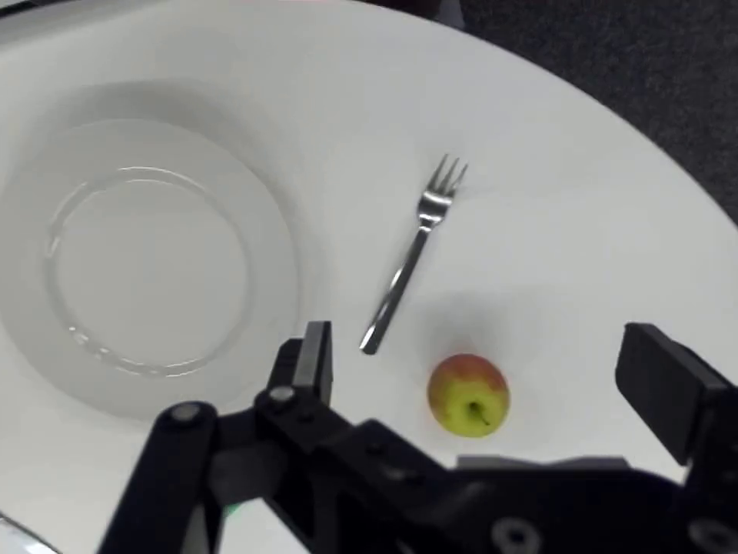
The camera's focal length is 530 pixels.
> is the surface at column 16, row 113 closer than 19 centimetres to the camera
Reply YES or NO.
NO
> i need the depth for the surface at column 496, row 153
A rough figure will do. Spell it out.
Forty-five centimetres
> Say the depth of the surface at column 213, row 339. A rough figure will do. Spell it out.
Forty-six centimetres
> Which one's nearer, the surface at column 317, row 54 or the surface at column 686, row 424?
The surface at column 686, row 424
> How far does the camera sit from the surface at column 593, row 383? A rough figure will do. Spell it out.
Forty-nine centimetres
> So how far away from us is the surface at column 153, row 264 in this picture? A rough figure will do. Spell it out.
Forty-five centimetres
